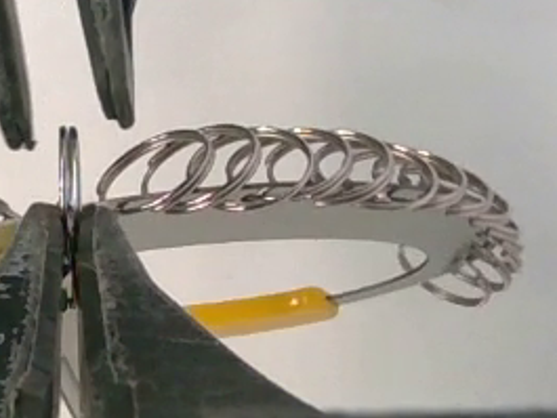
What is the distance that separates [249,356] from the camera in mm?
478

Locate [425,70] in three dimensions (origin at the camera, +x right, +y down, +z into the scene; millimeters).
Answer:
(81, -81, 545)

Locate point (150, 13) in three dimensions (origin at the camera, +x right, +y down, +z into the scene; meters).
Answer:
(-0.076, -0.115, 0.525)

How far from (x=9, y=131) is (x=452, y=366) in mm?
378

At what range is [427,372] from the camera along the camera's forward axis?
19.39 inches

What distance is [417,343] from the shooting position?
49.6cm

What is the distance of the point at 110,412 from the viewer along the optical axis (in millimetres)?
72

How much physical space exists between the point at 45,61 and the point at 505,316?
283 millimetres

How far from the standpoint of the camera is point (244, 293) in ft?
1.592

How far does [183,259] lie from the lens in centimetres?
48.5

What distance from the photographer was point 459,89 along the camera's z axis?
1.786 ft

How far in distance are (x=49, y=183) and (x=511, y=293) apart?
9.86 inches

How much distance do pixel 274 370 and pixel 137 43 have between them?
198mm

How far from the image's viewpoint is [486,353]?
0.501 metres

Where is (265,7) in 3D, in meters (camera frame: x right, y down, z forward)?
(-0.009, -0.120, 0.539)

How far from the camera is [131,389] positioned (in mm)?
77

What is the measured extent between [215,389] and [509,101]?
49.2cm
